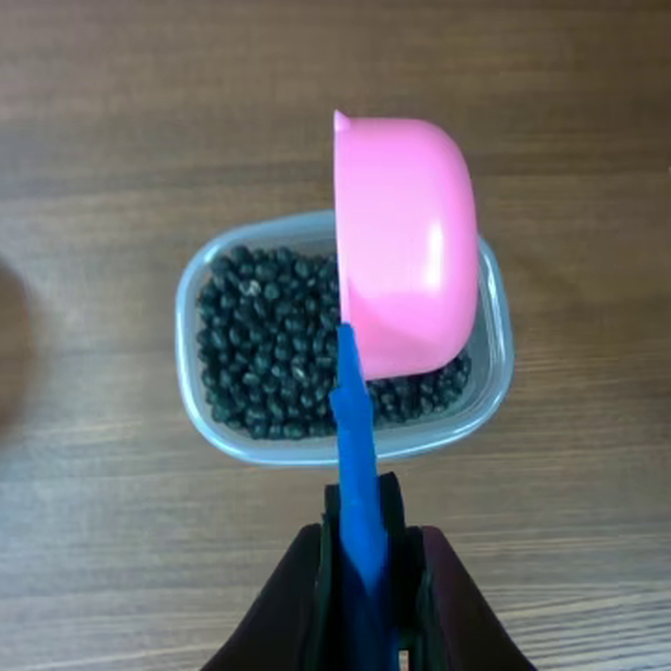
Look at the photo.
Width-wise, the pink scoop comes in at 1.3 in.
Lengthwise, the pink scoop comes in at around 2.5 in.
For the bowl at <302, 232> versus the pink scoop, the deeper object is the bowl.
